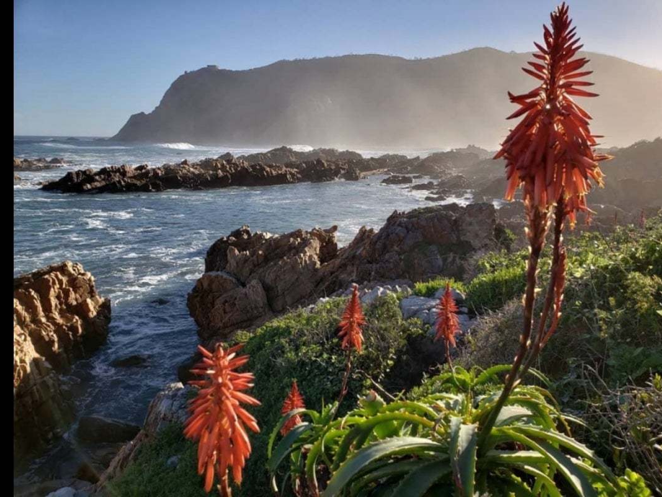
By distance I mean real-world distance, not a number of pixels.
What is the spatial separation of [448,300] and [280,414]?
3.16 meters

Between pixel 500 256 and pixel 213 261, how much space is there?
1111cm

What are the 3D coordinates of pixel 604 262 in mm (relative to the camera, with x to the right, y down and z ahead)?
(2914, 149, 4811)

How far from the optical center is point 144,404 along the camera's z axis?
10708 millimetres

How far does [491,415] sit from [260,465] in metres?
3.85

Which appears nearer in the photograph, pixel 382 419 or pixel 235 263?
pixel 382 419

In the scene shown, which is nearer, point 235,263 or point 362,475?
point 362,475

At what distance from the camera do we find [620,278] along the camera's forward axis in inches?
174

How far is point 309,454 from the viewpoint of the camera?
6.20ft

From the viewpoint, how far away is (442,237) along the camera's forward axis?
1320cm

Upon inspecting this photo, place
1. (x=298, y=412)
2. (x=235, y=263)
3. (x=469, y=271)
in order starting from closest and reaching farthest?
(x=298, y=412)
(x=469, y=271)
(x=235, y=263)

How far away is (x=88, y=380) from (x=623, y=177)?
102 feet

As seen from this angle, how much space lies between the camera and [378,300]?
6791 mm

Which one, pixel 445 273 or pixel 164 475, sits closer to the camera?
pixel 164 475

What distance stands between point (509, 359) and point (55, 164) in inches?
2430

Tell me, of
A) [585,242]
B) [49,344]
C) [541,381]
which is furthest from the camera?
[49,344]

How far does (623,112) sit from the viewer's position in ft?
237

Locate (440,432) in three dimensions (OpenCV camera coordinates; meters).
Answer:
(0.43, 0.73, 1.82)

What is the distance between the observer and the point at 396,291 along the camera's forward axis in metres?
8.35

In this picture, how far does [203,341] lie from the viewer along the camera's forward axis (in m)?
13.3

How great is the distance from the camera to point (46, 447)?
928cm

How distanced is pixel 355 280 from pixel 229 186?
111ft

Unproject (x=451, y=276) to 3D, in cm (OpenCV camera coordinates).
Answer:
(300, 69, 1137)
